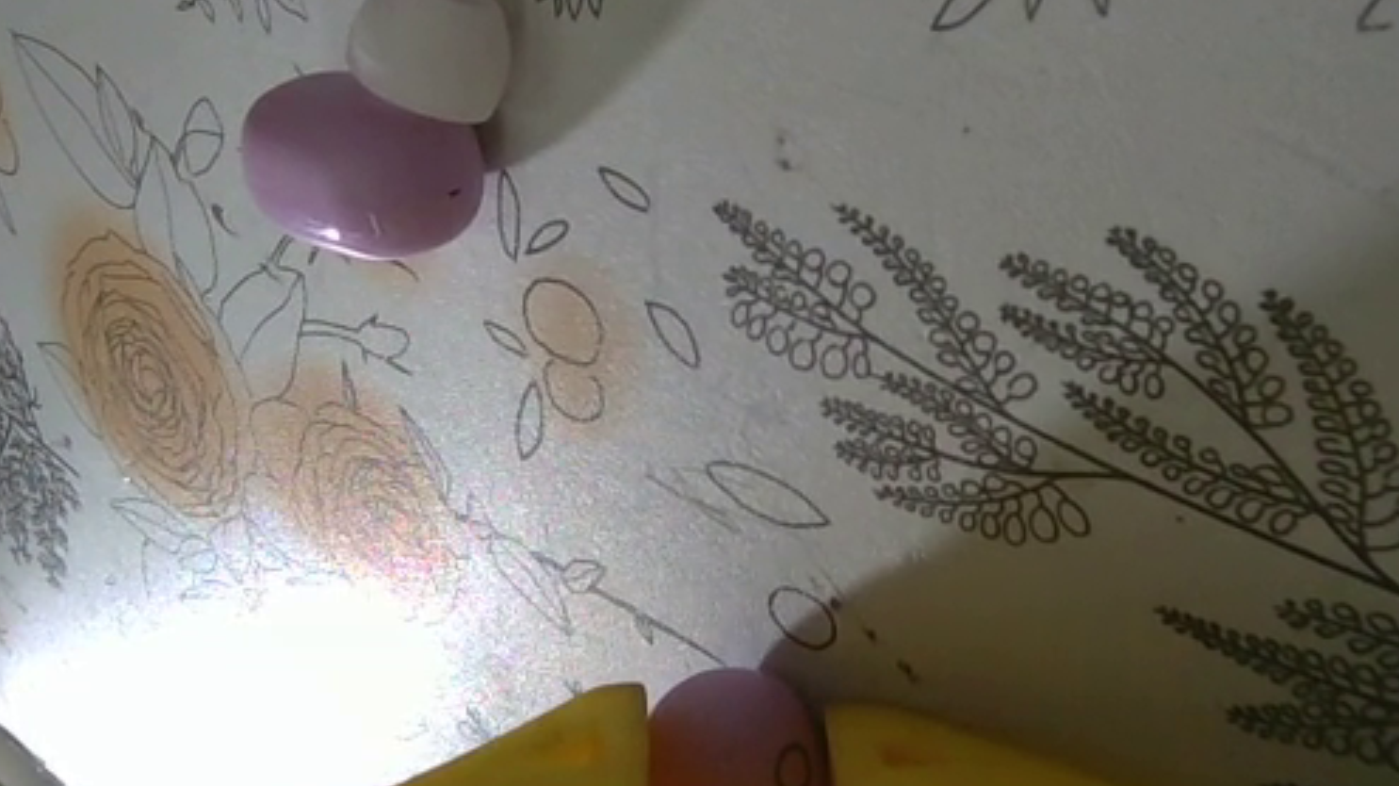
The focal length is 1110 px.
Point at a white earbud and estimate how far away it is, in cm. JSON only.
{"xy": [433, 40], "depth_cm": 8.1}
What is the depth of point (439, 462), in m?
0.11
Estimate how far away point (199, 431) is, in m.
0.14
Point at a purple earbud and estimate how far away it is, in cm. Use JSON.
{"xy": [366, 171], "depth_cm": 8.5}
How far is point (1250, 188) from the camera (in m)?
0.06
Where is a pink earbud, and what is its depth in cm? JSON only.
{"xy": [739, 784], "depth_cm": 8.6}
